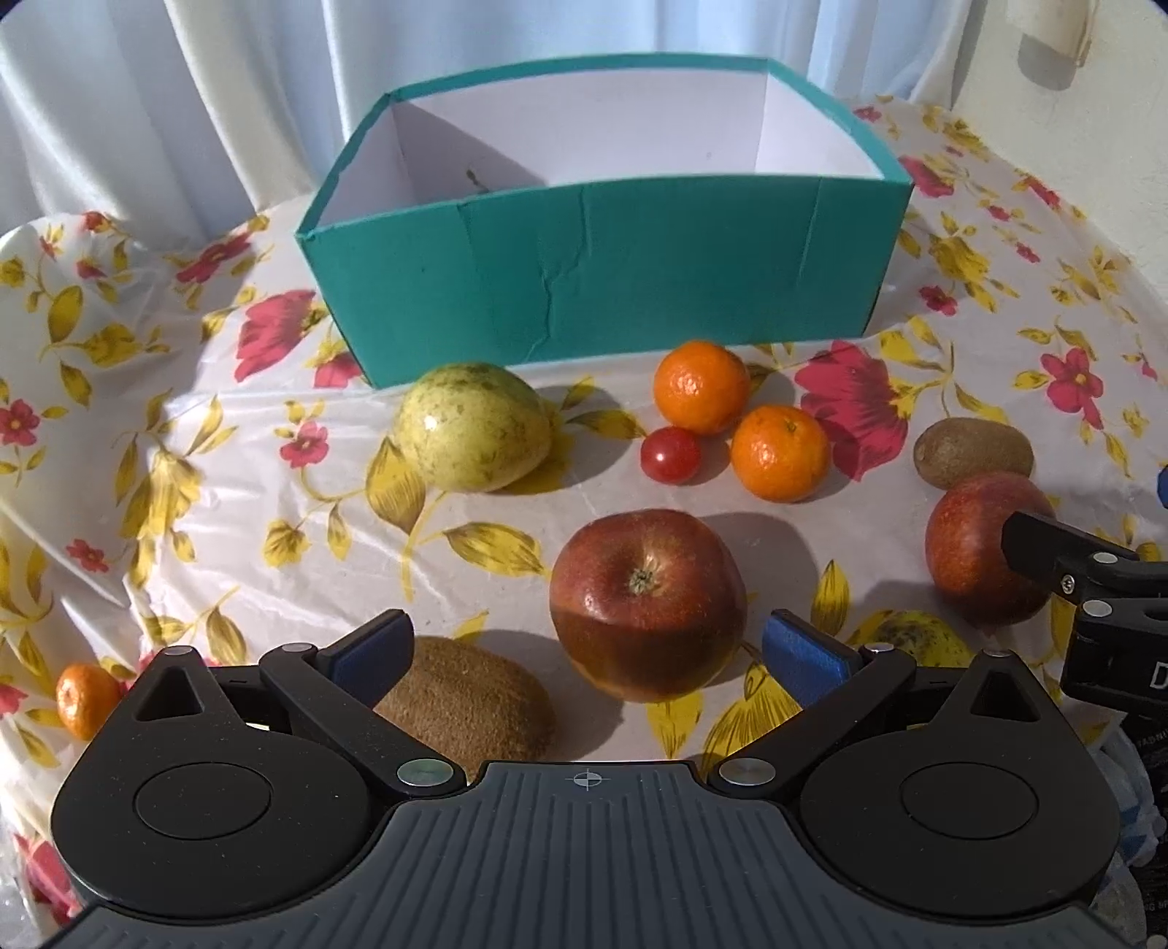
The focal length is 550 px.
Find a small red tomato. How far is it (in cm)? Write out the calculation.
Position in the image: (671, 452)
Opposite edges: (640, 455), (700, 455)
Size in pixels = 700 - 640 = 60 px
Real size ≈ 2.7 cm
Depth = focal length · real size / size in pixels = 550 · 2.7 / 60 = 24.8 cm
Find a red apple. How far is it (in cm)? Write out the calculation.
Position in the image: (647, 588)
Opposite edges: (552, 620), (744, 591)
Size in pixels = √((744 - 552)² + (620 - 591)²) = 194 px
Real size ≈ 6.5 cm
Depth = focal length · real size / size in pixels = 550 · 6.5 / 194 = 18.4 cm
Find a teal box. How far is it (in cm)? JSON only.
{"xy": [598, 206], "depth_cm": 20.3}
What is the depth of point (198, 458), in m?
0.278
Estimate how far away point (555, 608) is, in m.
0.179
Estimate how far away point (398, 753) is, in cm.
6.4
